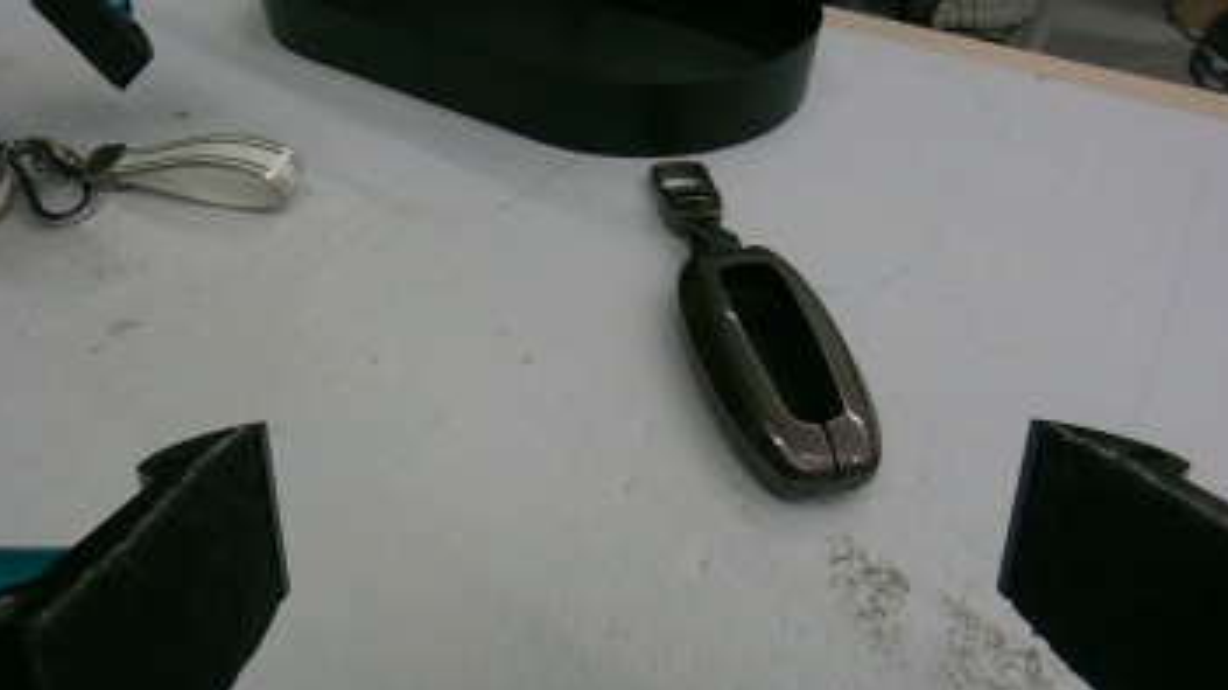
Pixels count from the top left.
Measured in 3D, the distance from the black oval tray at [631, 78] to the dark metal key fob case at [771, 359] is 20.3 cm.
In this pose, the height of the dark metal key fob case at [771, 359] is 1.8 cm.
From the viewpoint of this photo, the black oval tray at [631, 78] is 34.2 cm away.
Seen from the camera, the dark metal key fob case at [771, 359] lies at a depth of 19.4 cm.
